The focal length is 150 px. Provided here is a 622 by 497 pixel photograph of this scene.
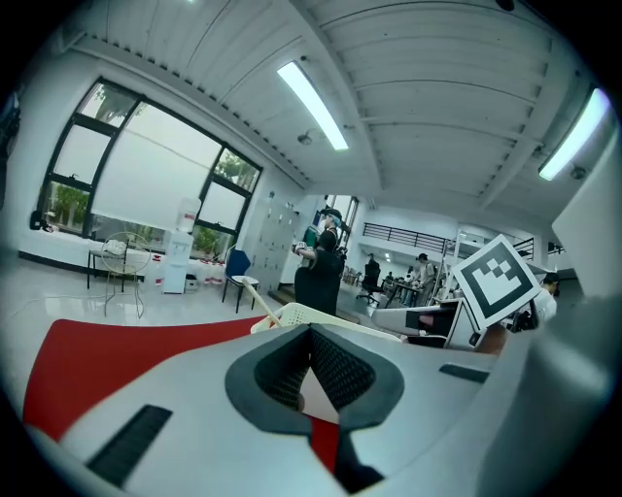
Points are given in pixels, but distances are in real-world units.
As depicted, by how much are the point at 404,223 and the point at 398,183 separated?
81.55 inches

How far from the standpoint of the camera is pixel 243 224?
288.4cm

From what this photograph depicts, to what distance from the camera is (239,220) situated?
9.447 feet

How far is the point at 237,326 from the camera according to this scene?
0.446m

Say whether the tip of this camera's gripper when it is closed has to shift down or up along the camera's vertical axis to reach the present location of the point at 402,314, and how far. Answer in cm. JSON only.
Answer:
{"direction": "down", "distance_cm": 2.6}

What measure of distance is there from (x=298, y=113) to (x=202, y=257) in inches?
117.58

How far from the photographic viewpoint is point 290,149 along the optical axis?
8.492ft

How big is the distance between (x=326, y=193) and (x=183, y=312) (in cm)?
358.8

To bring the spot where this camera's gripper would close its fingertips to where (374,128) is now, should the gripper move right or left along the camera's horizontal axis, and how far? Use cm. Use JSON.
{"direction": "right", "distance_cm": 85.9}

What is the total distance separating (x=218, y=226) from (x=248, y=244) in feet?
2.364

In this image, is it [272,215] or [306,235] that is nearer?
[272,215]

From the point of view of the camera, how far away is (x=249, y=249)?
258.7 centimetres

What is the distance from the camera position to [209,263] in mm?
2167

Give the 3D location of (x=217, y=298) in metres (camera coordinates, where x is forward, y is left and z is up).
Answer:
(2.015, 1.444, -0.763)

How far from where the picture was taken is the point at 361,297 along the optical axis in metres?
4.064

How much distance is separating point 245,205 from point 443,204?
3954 millimetres

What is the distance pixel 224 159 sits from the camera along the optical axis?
230.1cm

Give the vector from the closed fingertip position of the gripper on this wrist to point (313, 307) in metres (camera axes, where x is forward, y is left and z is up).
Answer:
(0.840, -0.015, -0.335)

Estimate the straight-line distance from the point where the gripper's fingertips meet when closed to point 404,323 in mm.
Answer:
119

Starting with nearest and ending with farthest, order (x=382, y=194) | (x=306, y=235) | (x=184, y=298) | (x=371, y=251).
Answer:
(x=184, y=298) → (x=382, y=194) → (x=306, y=235) → (x=371, y=251)

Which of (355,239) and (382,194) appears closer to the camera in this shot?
(382,194)

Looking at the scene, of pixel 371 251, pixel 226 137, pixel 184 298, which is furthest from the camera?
pixel 371 251

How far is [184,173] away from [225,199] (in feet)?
2.965

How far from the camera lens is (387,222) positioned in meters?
4.410

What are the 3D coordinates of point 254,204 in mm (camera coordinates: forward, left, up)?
(2830, 1138, 929)

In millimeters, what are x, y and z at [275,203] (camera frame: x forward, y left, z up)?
(2620, 637, 861)
